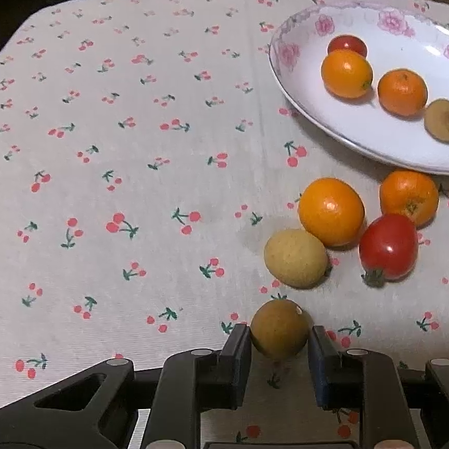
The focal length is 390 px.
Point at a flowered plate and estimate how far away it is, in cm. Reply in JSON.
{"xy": [421, 47], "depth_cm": 28.4}
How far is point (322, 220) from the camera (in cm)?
19.1
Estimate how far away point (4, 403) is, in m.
0.148
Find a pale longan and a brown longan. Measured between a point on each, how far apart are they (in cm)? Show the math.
Pale longan: at (296, 257), depth ≈ 18.1 cm
Brown longan: at (279, 329), depth ≈ 14.9 cm
Gap across the image ≈ 2.8 cm
Depth gap = 18.1 − 14.9 = 3.2 cm
Distance = √(gap across the image² + depth gap²) = √(2.8² + 3.2²) = 4.3 cm
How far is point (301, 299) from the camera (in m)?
0.194
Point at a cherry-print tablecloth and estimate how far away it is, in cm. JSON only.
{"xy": [86, 166], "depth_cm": 21.5}
